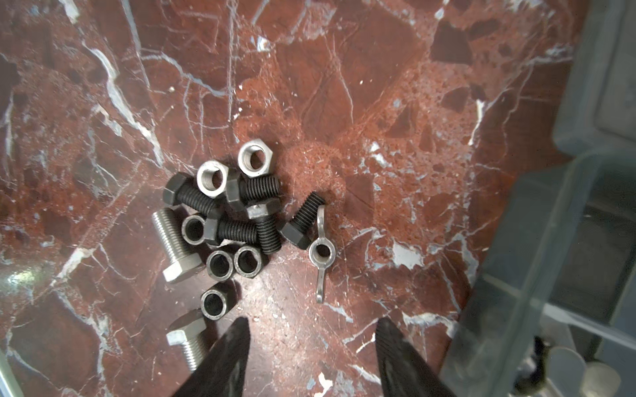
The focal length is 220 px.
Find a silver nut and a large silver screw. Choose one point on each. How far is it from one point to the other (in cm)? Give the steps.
Silver nut: pixel (255, 146), depth ≈ 15.4 cm
Large silver screw: pixel (186, 330), depth ≈ 14.9 cm
Gap in the image plane ≈ 12.4 cm
Depth gap = 15.4 − 14.9 = 0.5 cm
Distance = √(gap in the image plane² + depth gap²) = √(12.4² + 0.5²) = 12.4 cm
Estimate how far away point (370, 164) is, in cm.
15.2
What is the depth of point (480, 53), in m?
0.141
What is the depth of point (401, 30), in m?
0.149
